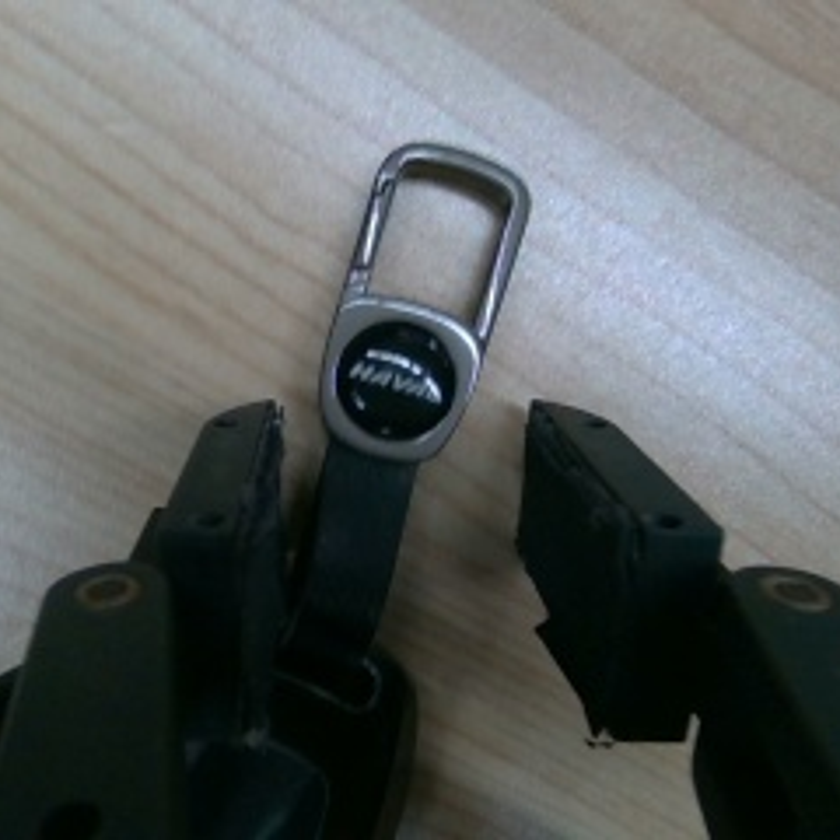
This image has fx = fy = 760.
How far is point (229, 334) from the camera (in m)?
0.110
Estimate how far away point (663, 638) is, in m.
0.070
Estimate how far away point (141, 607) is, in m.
0.064
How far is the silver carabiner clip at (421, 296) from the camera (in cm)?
10.5
